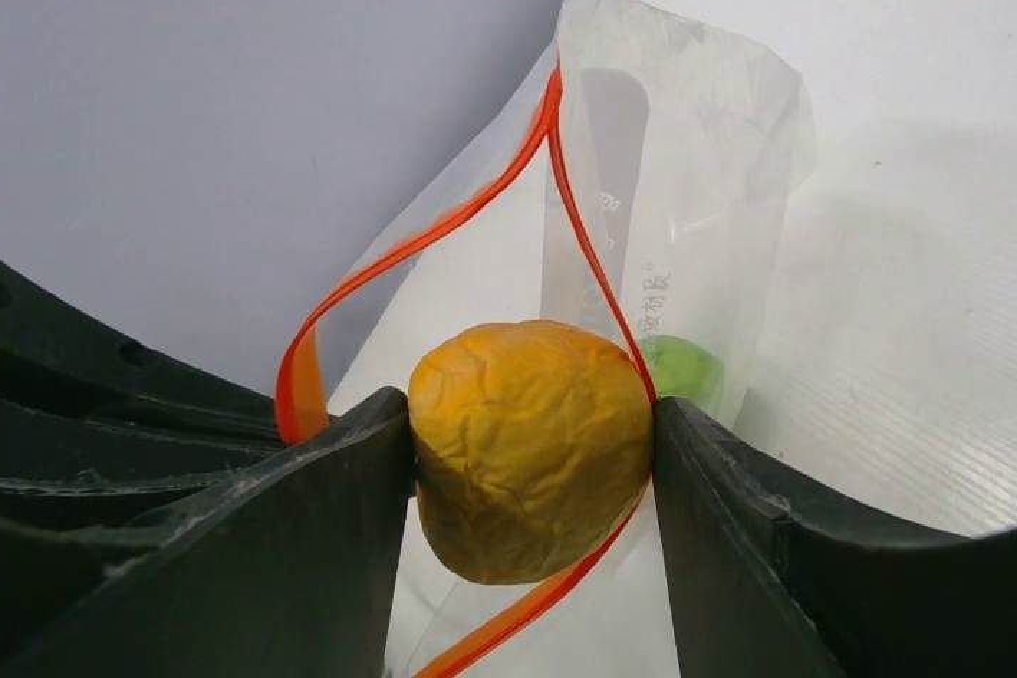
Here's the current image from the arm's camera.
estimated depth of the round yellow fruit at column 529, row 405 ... 12.0 centimetres
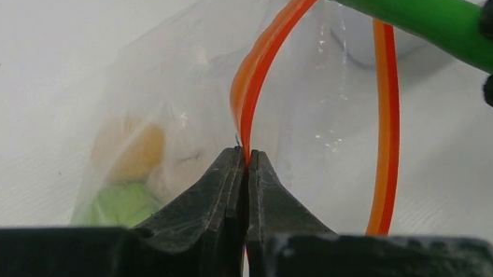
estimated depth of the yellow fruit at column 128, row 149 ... 37.0 centimetres
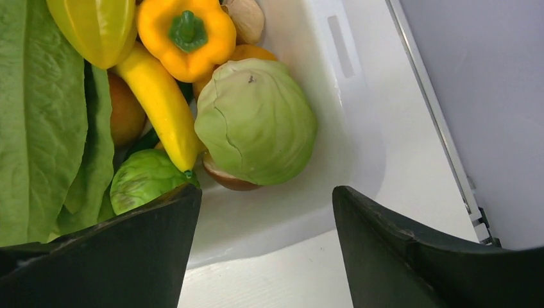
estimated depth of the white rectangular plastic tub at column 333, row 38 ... 16.6 centimetres
